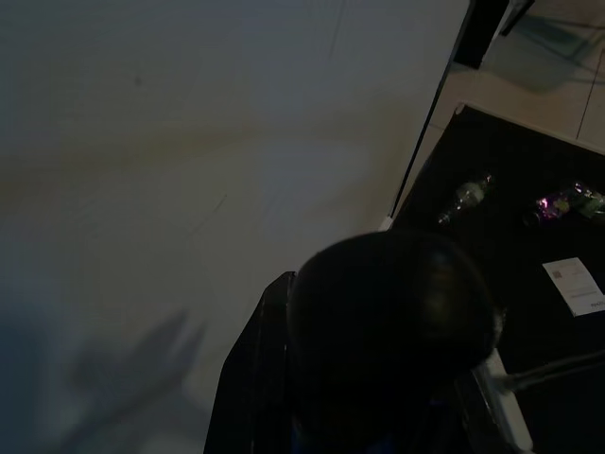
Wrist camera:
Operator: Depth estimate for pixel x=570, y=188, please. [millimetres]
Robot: 889
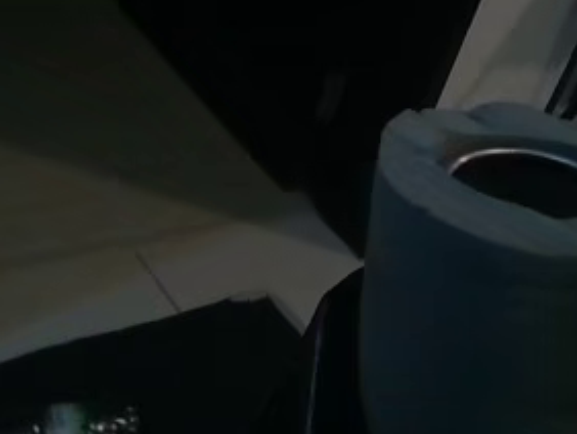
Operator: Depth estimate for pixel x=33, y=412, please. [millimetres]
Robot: 905
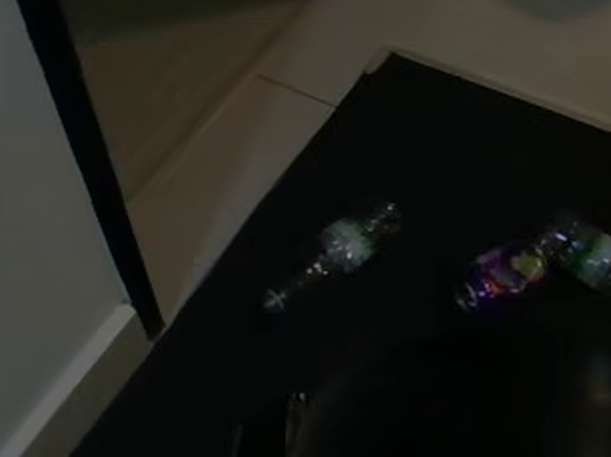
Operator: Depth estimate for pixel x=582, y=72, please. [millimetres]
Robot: 1129
